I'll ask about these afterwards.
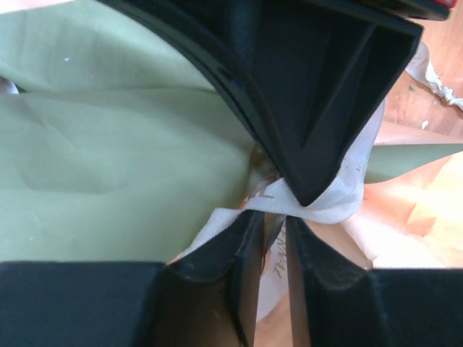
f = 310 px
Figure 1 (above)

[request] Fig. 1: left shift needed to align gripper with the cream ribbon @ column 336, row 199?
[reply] No
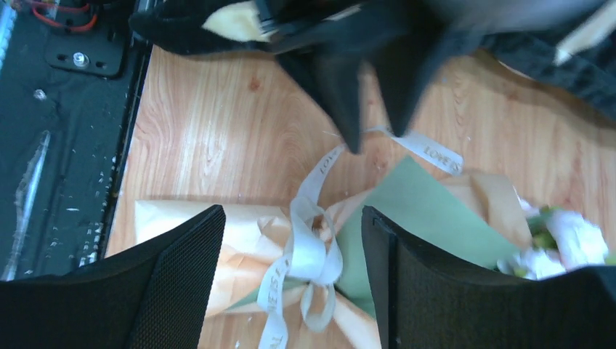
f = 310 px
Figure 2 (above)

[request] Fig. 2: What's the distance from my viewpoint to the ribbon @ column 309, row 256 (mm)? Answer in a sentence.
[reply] The ribbon @ column 309, row 256 appears at a camera distance of 233 mm.
